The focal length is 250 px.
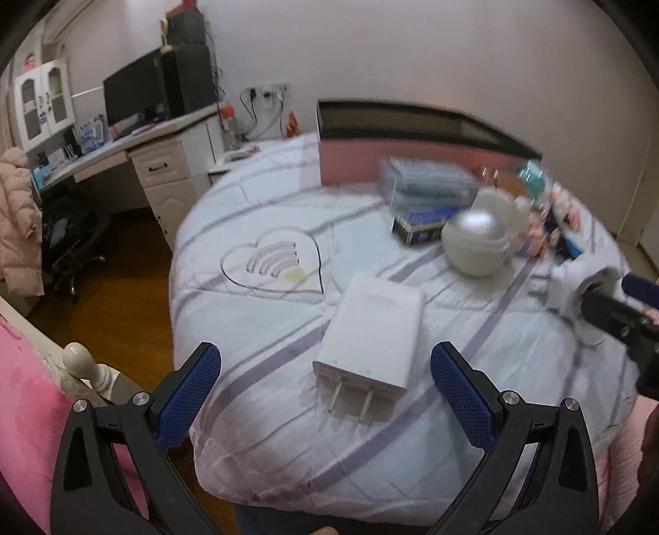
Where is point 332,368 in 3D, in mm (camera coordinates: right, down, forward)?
(4, 38, 93)

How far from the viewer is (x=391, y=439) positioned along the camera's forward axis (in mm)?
83

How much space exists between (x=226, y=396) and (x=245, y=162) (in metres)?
0.29

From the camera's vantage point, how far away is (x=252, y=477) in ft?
0.29

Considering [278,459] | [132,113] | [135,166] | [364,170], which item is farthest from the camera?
[132,113]

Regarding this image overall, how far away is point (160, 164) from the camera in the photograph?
2.785 feet

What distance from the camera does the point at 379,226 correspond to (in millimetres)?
183

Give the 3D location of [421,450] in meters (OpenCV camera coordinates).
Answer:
(0.040, 0.072, 0.078)

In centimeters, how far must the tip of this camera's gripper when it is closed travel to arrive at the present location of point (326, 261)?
4.8

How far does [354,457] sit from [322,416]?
0.075 feet

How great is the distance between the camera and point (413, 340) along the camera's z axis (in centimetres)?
9.8

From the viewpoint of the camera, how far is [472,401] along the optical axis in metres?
0.07

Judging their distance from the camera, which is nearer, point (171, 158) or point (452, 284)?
point (452, 284)

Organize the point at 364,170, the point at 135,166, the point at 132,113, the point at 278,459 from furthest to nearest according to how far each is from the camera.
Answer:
the point at 132,113 → the point at 135,166 → the point at 364,170 → the point at 278,459

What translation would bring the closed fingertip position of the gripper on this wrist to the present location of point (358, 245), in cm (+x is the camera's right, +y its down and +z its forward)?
(2.3, -5.2, 3.7)

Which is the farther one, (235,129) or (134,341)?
(235,129)

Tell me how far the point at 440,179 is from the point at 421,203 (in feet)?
0.09

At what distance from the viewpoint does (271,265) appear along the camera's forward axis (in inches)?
6.16

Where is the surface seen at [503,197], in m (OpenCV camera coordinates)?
(0.118, -0.048, 0.131)

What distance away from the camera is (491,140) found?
296mm

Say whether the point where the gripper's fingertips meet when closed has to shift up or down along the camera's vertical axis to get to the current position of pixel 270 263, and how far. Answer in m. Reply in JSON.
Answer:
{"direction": "up", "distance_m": 0.040}

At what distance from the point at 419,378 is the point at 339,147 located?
198mm

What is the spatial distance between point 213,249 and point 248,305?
0.205 feet

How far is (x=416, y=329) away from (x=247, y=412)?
3.29 inches

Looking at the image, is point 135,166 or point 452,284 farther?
point 135,166

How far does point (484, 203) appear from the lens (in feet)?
0.47

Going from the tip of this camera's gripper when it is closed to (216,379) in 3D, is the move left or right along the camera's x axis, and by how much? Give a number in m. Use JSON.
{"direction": "left", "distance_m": 0.048}
